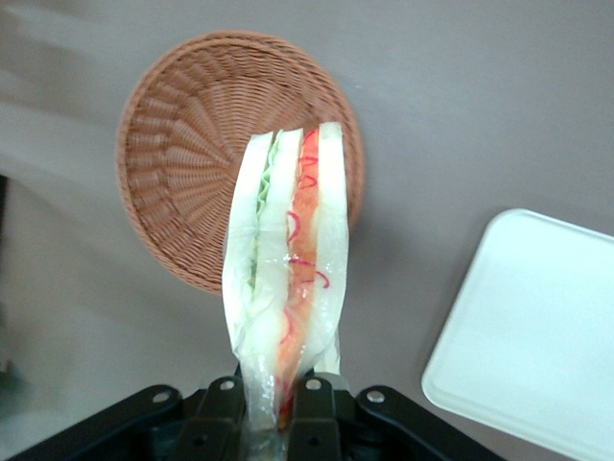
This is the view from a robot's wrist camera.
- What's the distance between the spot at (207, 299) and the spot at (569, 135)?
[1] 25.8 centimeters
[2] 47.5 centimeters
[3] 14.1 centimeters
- [2] 47.5 centimeters
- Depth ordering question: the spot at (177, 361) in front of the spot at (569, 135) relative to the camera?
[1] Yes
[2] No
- [2] No
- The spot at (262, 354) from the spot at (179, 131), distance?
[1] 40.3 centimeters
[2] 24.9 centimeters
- [1] 40.3 centimeters
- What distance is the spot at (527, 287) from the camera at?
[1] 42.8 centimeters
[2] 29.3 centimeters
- [1] 42.8 centimeters
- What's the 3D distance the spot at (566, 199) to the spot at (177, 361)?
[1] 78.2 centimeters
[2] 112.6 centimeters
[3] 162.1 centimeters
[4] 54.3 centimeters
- [4] 54.3 centimeters
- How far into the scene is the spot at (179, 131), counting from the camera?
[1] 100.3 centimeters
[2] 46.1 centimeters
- [2] 46.1 centimeters
